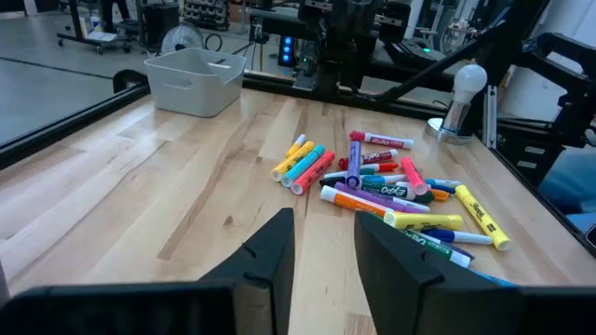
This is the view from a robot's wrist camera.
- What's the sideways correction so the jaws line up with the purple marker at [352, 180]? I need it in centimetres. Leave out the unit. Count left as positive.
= -5.9
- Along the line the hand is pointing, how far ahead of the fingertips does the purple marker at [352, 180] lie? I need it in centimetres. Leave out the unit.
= 28.2
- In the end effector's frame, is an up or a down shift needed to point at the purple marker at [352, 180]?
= down
